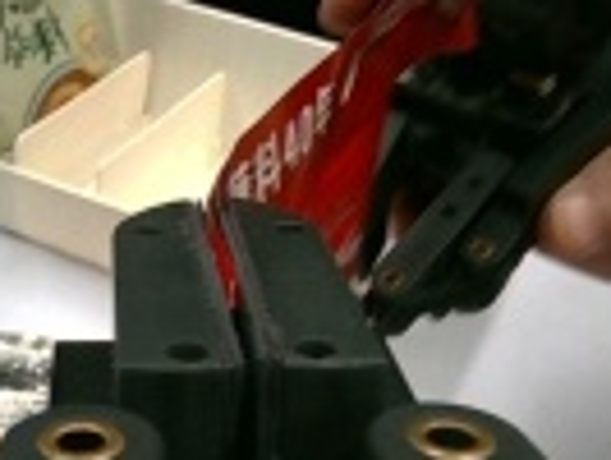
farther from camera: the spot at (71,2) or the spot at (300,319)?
spot at (71,2)
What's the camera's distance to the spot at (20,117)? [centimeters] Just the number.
51.5
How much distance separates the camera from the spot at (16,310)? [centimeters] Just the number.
47.9
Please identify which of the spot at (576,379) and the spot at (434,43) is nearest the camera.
spot at (434,43)
